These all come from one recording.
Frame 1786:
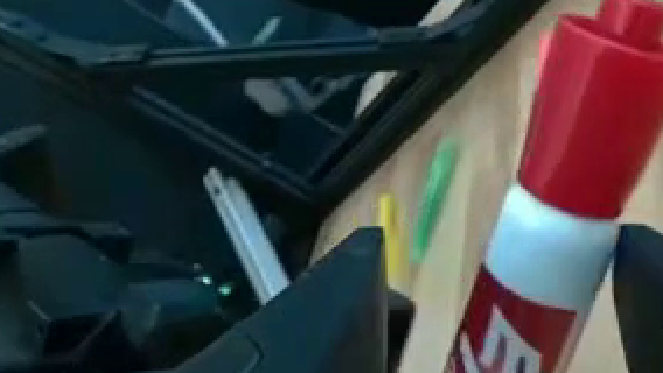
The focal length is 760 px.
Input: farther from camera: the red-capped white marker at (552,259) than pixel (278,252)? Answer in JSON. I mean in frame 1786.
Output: {"estimate": false}
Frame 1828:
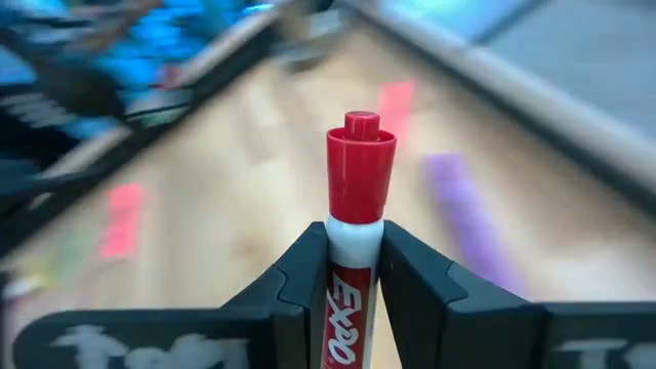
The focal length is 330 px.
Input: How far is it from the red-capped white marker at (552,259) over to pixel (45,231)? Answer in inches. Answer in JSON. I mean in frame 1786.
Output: {"estimate_in": 5.9}
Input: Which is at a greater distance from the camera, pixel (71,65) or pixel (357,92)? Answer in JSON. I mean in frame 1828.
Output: {"estimate": "pixel (71,65)"}
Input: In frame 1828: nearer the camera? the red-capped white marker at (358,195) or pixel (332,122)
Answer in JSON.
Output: {"estimate": "red-capped white marker at (358,195)"}
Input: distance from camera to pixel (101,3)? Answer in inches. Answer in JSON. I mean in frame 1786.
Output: {"estimate_in": 127.6}
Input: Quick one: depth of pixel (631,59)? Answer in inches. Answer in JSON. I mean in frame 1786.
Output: {"estimate_in": 3.2}
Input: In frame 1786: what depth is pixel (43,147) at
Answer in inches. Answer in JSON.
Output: {"estimate_in": 10.8}
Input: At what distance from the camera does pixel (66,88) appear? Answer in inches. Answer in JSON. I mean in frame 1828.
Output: {"estimate_in": 17.0}
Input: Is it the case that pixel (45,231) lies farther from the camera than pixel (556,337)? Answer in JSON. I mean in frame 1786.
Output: {"estimate": true}
